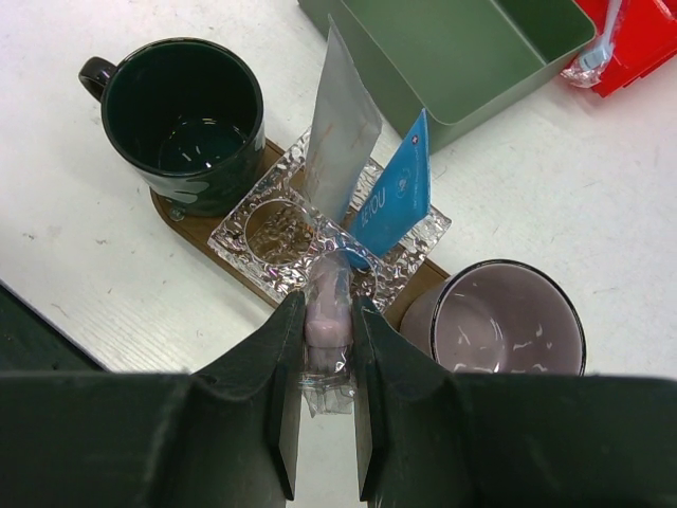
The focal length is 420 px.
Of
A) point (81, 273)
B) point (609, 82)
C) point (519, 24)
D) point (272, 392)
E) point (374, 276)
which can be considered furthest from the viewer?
point (519, 24)

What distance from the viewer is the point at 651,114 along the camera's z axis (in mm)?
414

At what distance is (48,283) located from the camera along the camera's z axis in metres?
0.308

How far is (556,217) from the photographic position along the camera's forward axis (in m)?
0.373

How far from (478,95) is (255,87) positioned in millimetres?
242

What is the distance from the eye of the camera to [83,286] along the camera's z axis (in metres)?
0.311

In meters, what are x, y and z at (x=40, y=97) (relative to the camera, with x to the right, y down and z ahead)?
(-0.245, -0.128, 0.341)

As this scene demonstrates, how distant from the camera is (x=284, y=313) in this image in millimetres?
122

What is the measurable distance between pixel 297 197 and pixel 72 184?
210 mm

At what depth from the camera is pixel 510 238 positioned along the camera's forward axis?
1.189ft

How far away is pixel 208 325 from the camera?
0.315 m

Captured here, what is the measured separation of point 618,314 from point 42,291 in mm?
466

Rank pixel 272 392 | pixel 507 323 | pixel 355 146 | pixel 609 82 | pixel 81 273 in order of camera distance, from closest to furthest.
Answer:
pixel 272 392 < pixel 355 146 < pixel 507 323 < pixel 81 273 < pixel 609 82

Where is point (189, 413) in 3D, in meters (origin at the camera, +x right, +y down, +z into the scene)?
(-0.012, 0.014, 0.035)

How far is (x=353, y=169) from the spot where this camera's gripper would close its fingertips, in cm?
7.2

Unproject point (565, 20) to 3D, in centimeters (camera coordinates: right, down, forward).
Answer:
(20.7, -20.9, 37.1)

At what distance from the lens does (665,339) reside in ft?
1.174

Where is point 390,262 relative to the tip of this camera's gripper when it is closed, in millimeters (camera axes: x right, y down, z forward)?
(33, -13, 83)

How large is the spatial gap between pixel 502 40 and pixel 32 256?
18.11 inches

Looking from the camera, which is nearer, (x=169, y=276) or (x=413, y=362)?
(x=413, y=362)

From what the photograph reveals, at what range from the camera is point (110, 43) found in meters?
0.360

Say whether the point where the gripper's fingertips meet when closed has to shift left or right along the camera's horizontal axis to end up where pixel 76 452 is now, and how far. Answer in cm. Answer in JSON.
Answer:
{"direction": "left", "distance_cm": 1.6}

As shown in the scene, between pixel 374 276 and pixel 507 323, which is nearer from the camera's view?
pixel 374 276

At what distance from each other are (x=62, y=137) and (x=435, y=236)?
308 mm

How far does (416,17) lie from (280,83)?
154 mm

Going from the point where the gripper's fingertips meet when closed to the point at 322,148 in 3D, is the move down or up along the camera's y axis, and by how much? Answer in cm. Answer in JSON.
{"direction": "up", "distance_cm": 6.8}

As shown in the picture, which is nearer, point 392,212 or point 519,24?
point 392,212
